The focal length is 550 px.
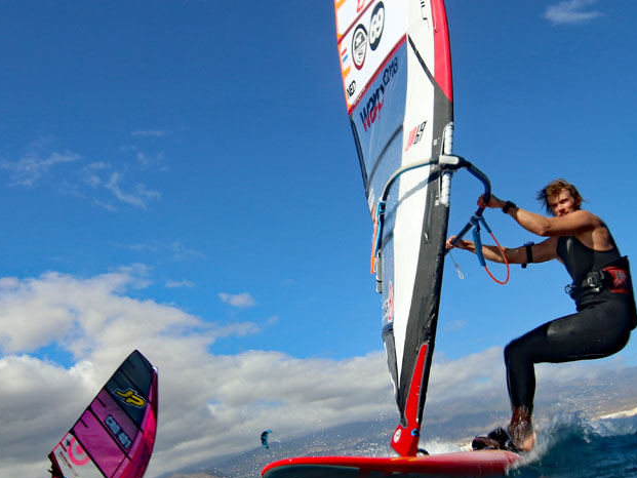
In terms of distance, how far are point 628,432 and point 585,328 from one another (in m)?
3.38

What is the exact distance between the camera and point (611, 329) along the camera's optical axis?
4.40 meters

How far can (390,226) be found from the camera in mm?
5971

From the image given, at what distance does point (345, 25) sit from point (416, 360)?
5.15 meters

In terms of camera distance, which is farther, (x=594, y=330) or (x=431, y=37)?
(x=431, y=37)

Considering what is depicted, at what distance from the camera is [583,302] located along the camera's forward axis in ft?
15.3

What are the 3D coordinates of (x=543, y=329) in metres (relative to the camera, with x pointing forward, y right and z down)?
(4.63, 2.04, 0.82)

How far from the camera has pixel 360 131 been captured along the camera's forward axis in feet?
24.6

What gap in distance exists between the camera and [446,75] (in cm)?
511

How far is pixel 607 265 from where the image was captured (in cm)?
460

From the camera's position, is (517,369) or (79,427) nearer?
(517,369)

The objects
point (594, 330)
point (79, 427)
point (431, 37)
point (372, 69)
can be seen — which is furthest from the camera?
point (79, 427)

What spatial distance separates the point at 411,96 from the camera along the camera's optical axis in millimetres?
5707

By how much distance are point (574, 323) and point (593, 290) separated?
38 centimetres

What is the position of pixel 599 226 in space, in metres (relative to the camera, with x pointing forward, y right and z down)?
(4.64, 2.60, -0.13)

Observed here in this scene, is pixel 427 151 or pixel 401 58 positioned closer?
pixel 427 151

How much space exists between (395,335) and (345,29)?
4.69 meters

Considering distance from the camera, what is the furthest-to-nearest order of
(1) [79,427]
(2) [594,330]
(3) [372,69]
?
1. (1) [79,427]
2. (3) [372,69]
3. (2) [594,330]

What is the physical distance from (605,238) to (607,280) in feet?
1.31

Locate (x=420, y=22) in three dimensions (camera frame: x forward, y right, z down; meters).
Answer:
(5.63, 1.09, -2.27)

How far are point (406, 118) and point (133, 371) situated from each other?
624 inches

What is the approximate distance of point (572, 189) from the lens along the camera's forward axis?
5.08 meters

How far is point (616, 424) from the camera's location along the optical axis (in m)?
7.03
